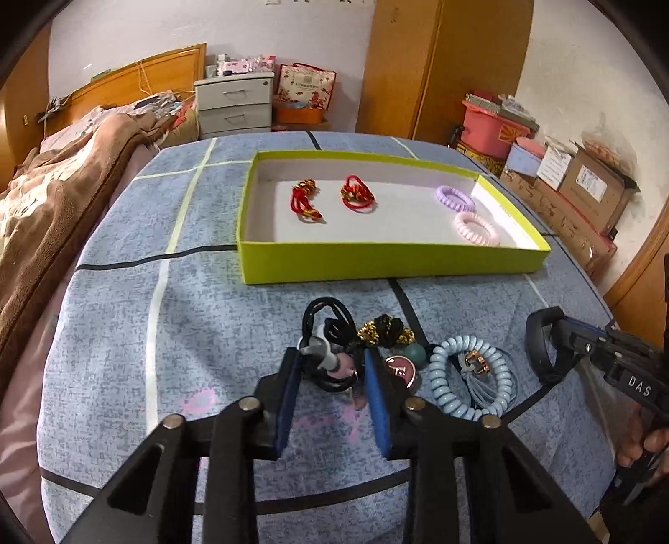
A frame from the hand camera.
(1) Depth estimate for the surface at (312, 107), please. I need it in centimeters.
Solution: Approximately 131.3 cm.
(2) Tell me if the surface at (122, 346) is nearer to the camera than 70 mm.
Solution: No
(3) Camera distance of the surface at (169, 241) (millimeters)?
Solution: I'd estimate 173 mm.
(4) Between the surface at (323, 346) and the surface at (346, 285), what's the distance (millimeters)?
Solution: 58 mm or so.
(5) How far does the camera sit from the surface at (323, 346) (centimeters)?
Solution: I'd say 11.4 cm.
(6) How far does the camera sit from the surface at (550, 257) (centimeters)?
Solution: Around 23.3 cm.
